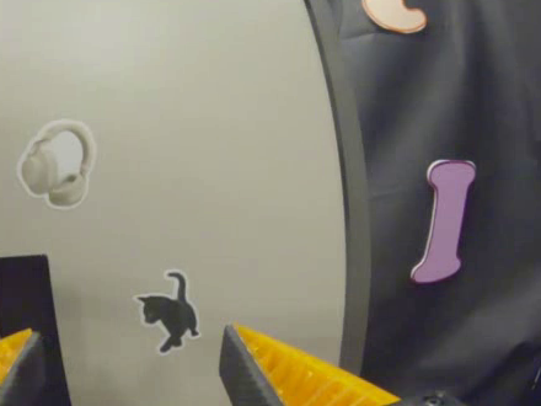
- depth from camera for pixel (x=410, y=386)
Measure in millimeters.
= 877
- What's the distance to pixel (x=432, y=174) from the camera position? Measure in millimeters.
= 820
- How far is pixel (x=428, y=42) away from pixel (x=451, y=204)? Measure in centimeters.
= 40.8
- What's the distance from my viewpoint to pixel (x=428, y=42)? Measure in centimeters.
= 80.3
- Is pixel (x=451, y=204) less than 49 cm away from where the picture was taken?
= Nope
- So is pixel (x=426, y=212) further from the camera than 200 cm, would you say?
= Nope
